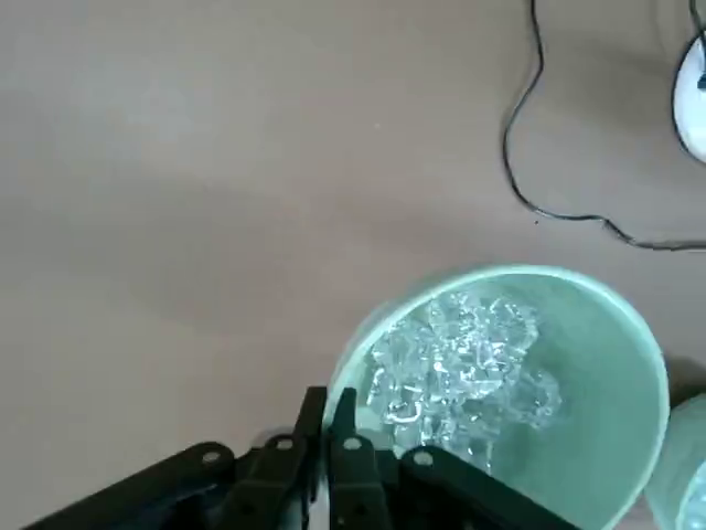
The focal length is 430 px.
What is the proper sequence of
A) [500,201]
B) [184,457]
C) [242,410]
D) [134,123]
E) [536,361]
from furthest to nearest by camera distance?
1. [242,410]
2. [500,201]
3. [134,123]
4. [536,361]
5. [184,457]

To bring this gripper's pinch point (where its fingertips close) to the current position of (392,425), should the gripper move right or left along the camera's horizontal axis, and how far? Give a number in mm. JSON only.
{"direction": "right", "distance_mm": 23}

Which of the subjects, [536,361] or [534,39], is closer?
[536,361]

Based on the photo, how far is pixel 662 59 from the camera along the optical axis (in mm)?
370

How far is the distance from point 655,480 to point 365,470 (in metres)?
0.456

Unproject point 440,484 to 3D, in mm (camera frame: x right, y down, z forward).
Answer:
(19, 47, 94)

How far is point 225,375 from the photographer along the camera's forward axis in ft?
1.325

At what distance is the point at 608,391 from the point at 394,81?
0.965 ft

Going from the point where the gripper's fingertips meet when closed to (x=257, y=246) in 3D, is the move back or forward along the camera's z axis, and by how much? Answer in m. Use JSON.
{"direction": "forward", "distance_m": 0.224}

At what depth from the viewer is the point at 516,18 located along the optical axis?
35.4 centimetres

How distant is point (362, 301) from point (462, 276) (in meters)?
0.272

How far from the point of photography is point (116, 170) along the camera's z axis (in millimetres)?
357

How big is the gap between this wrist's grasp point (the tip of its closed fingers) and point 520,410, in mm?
79

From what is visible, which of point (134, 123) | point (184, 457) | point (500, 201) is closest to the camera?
point (184, 457)

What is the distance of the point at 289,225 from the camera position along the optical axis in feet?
1.241

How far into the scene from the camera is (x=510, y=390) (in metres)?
0.175

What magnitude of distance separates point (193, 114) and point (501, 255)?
29.8 cm

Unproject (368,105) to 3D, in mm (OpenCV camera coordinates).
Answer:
(12, -140, 361)

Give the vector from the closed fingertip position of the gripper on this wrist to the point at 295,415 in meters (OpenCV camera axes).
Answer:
(-0.050, 0.091, 0.264)

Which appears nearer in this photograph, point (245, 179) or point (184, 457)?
point (184, 457)

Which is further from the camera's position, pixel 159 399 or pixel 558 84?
pixel 159 399

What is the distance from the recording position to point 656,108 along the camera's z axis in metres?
0.379

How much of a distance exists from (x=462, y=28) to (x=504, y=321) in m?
0.291

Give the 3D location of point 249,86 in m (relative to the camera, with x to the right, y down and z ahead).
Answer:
(-0.086, -0.152, 0.351)

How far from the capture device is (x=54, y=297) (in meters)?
0.376

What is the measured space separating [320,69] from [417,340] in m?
0.274

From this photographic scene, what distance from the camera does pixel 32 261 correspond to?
1.208 ft
